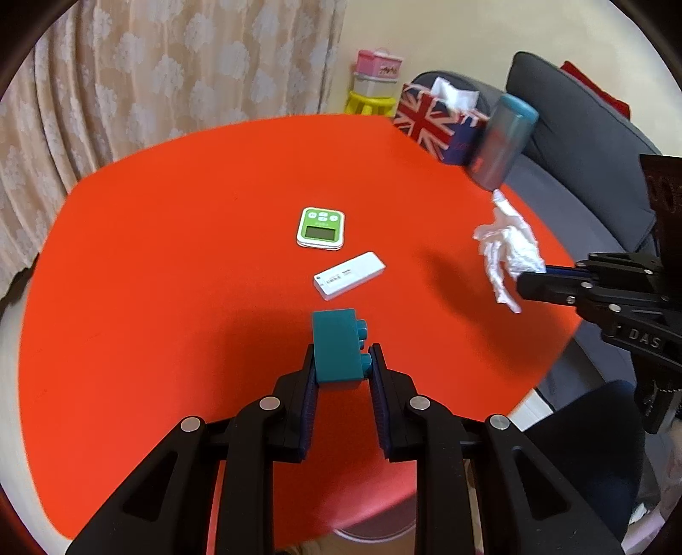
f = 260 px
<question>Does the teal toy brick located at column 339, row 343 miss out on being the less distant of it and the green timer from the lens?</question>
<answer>no</answer>
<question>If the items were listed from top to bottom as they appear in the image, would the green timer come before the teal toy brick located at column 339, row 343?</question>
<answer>yes</answer>
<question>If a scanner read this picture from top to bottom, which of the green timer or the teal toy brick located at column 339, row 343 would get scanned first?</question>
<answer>the green timer</answer>
